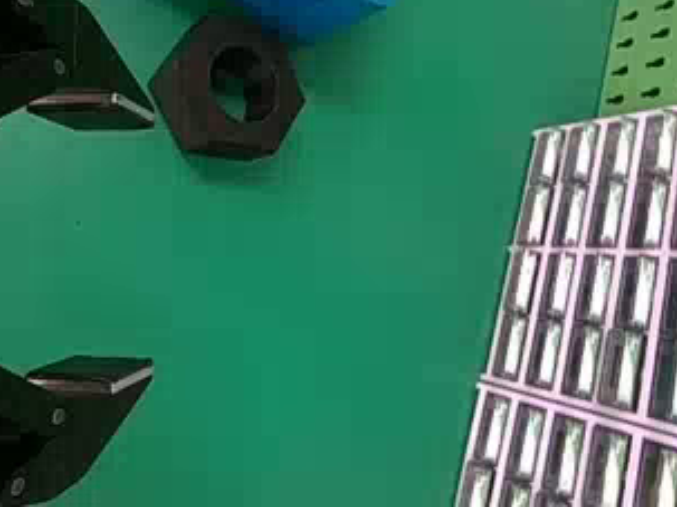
(1) Compared to 50 mm, is the black hexagonal nut wider? Write 1 for yes and 0 for no.
Solution: 1
(2) How far into the scene is the black hexagonal nut, counting from the camera?
Solution: 312 mm.
